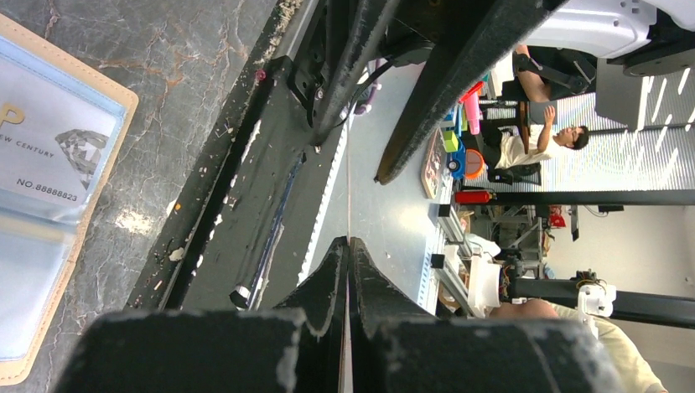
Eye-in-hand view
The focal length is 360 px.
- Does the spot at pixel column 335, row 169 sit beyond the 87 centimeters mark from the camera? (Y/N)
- N
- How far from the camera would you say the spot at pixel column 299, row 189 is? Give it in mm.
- Roughly 357 millimeters.
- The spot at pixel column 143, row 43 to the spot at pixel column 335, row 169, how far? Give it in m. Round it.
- They're about 0.23 meters apart.
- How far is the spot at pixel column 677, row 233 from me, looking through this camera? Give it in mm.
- I'd say 3724 millimeters.
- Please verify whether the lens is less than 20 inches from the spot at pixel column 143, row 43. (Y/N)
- Y
